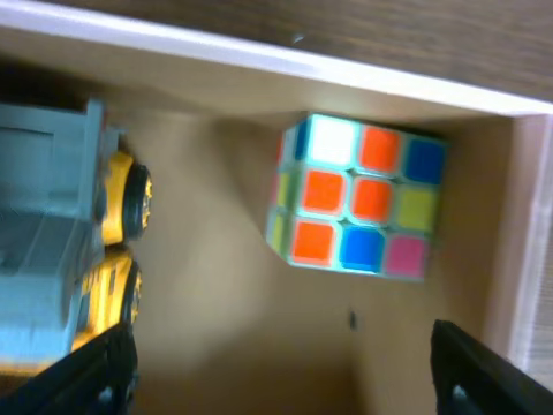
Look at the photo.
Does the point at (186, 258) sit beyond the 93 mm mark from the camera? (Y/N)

Y

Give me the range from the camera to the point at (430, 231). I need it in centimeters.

14.9 cm

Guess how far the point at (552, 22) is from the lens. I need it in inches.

8.7 in

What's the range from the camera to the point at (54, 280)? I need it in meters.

0.104 m

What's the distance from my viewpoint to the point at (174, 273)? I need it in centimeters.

18.7 cm

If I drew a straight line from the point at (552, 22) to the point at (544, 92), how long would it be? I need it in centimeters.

4.1 cm

